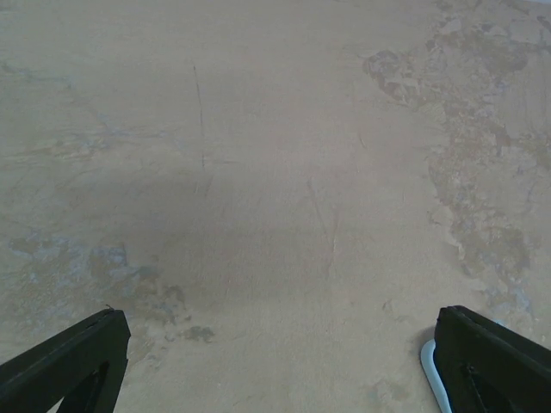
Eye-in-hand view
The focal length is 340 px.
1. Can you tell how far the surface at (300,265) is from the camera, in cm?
Approximately 25.0 cm.
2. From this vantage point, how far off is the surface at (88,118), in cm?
Approximately 26.7 cm.
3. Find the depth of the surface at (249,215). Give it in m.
Approximately 0.259 m.
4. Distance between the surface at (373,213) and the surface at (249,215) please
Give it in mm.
Approximately 105 mm.
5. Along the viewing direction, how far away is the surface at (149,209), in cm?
Approximately 24.5 cm.
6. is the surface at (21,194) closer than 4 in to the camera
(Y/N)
N.
